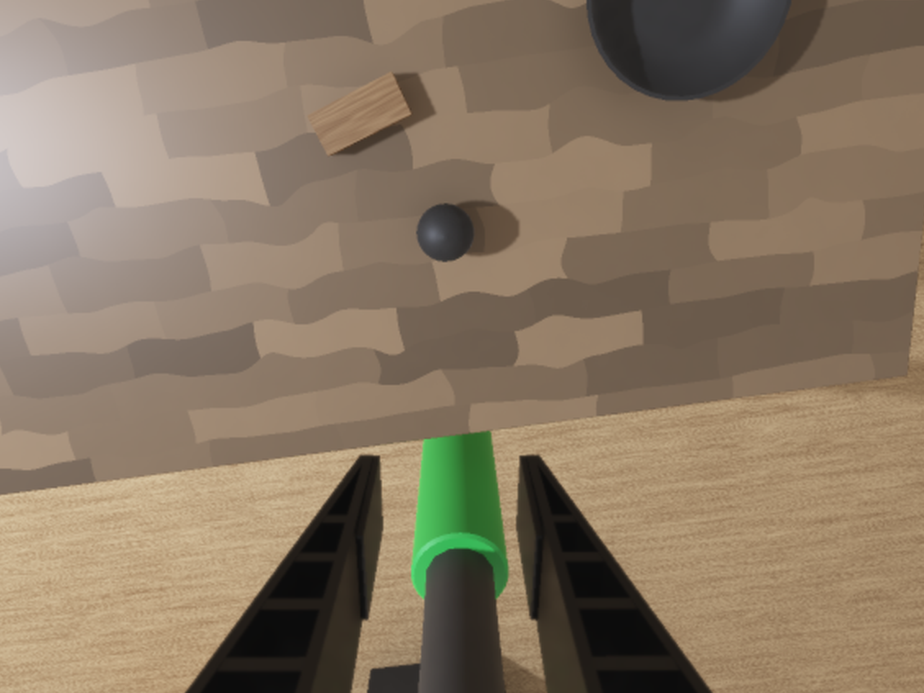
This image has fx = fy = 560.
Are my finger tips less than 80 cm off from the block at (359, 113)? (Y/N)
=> Y
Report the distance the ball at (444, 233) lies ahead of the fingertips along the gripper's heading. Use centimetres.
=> 30.0 cm
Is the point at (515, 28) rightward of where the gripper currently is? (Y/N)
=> Y
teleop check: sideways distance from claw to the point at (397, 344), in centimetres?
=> 4.5 cm left
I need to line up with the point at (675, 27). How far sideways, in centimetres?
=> 15.7 cm right
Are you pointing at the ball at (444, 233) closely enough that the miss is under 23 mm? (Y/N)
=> Y
